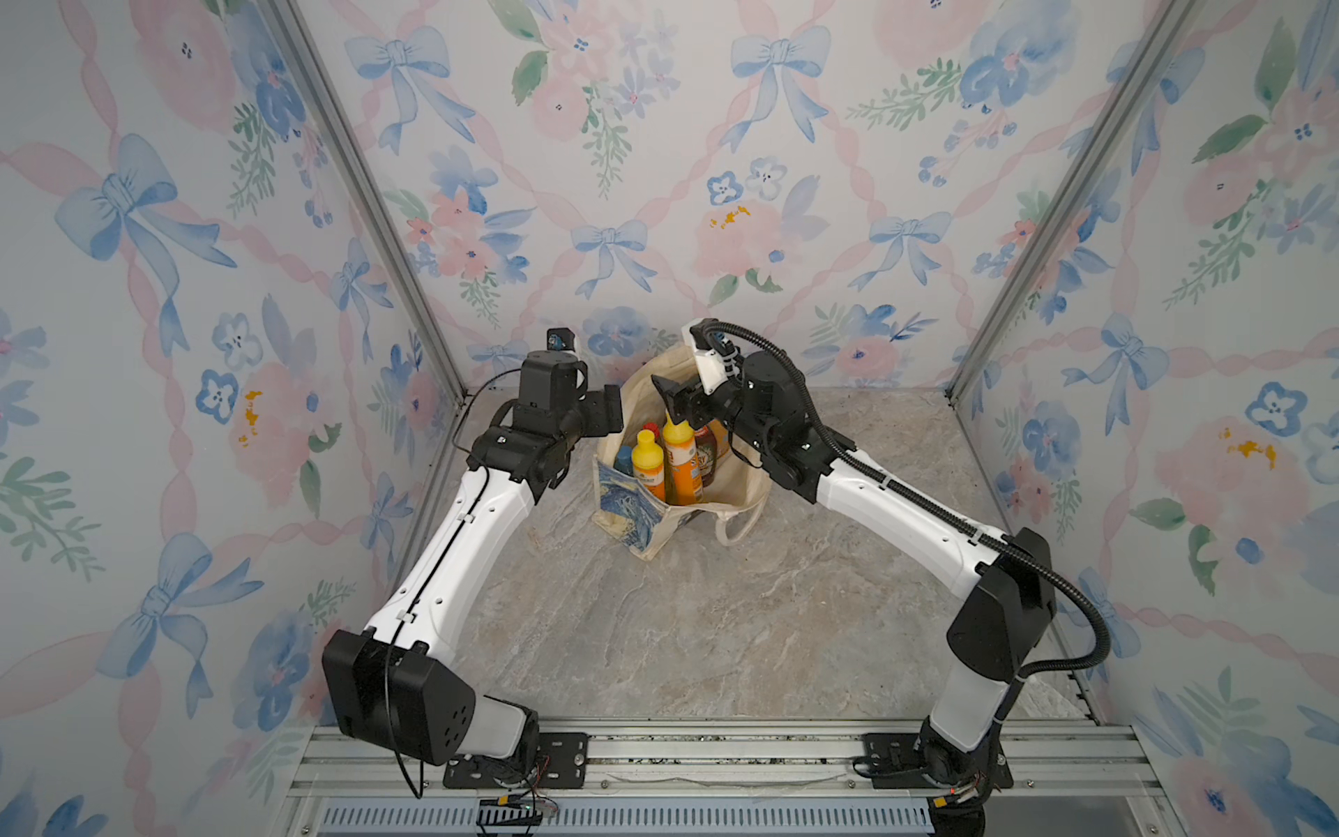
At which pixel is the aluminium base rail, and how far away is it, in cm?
(646, 778), 74.8 cm
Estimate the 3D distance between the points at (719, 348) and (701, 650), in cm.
51.7
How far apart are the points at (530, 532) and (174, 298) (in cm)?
61.2
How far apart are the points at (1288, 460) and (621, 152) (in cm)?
97.1
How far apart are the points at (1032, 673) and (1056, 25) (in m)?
0.870
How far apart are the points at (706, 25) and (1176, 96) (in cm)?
66.4
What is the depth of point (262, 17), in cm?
68.8
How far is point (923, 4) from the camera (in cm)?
72.2
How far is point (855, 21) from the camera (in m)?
0.743
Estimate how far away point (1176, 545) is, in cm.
70.1
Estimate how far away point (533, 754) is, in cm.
69.3
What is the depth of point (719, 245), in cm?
99.6
